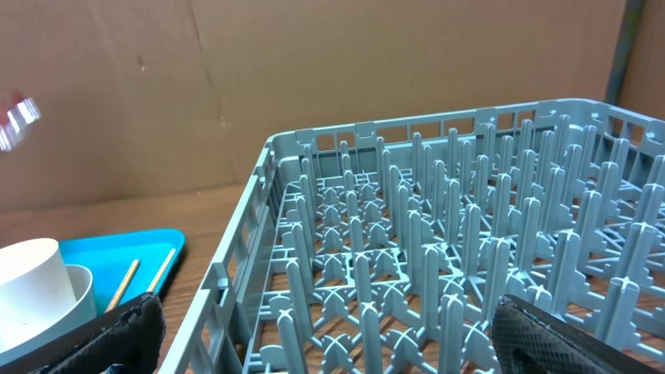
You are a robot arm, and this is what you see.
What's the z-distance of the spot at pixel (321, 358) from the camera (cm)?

approx. 28.4 cm

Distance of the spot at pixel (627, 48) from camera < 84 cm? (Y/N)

Y

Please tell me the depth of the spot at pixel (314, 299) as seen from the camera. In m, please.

approx. 0.334 m

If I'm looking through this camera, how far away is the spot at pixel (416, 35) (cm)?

approx. 53.7 cm

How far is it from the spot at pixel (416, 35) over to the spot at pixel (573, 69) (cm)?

approx. 27.2 cm

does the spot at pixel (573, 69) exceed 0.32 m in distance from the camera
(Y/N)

Y

